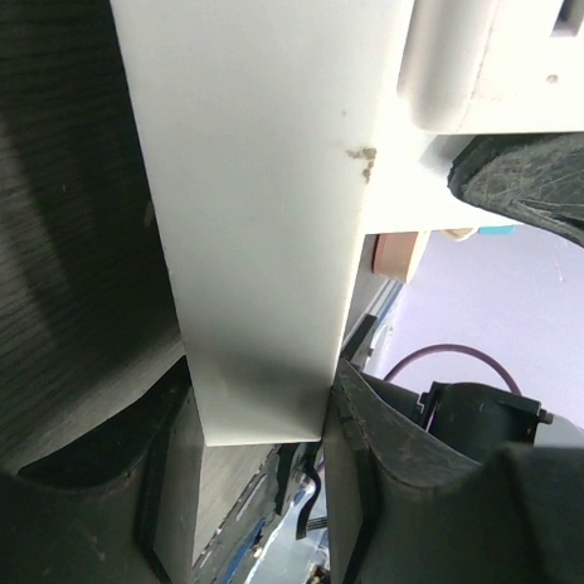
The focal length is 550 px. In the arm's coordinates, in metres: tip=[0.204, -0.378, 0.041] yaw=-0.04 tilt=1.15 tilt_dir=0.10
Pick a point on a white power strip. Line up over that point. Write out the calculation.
White power strip: pixel (525, 64)
Where the gripper would land: (172, 337)
Error right in the image ≈ -0.013 m (as if seen from straight overhead; perspective puts the point's pixel right of the landing spot)
Error up in the image ≈ 0.091 m
Image right, in the arm's axes = (cos(yaw), sin(yaw)) = (cos(-0.04), sin(-0.04)) = (0.999, -0.040)
Image up, in the arm's axes = (-sin(yaw), cos(yaw)) = (0.040, 0.999)
Move = error right · image right + error up · image up = -0.013 · (0.999, -0.040) + 0.091 · (0.040, 0.999) = (-0.009, 0.091) m
New position = tip + move = (0.204, -0.378) + (-0.009, 0.091) = (0.195, -0.287) m
Length of the move = √((-0.009)² + 0.091²) = 0.091 m
Lined up before moving (within 0.02 m)? 0.091 ≥ 0.02, so no
